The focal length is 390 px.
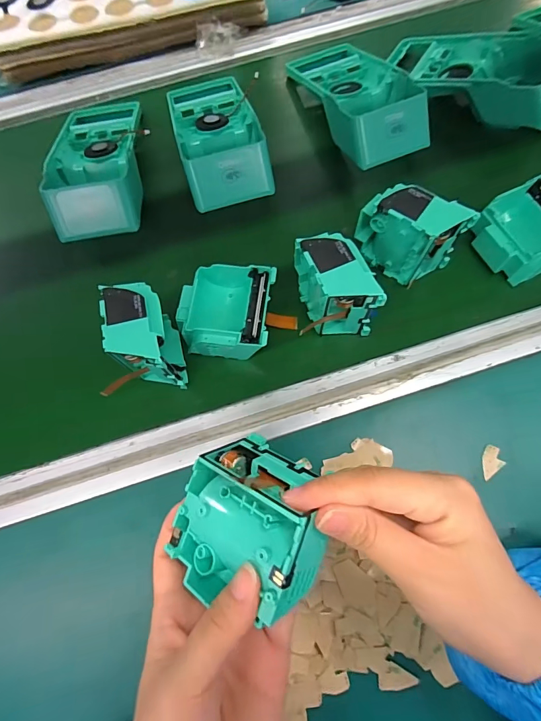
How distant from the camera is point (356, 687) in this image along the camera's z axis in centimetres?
26.2

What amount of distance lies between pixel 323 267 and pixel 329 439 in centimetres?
13.5

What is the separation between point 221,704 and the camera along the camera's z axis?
182 mm

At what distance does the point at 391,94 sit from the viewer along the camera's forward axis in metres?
0.407

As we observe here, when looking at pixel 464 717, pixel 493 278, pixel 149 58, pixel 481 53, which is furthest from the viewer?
pixel 149 58

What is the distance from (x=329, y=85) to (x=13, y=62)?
361 millimetres

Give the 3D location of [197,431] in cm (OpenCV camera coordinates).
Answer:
(-6.0, 5.9, 32.2)

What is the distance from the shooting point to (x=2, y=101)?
466 millimetres

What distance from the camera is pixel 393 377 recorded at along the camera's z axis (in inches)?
12.89

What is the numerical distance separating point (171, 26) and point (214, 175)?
250mm

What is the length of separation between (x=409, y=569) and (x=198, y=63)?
1.829ft

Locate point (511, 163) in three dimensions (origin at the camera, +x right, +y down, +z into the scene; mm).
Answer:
(271, -221, 438)

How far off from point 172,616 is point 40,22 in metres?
0.607

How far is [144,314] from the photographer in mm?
282

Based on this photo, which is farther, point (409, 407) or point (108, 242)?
point (108, 242)

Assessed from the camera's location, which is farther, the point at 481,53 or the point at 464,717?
the point at 481,53

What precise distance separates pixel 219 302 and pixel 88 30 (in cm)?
37.3

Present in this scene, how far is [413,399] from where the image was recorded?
0.323m

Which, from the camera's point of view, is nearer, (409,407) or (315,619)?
(315,619)

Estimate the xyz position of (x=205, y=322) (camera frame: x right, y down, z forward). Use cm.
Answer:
(-5.7, -3.3, 33.9)

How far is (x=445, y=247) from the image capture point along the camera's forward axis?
1.083 feet

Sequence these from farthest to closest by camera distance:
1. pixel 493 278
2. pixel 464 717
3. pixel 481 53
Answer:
pixel 481 53
pixel 493 278
pixel 464 717

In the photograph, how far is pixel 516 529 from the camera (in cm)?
28.6
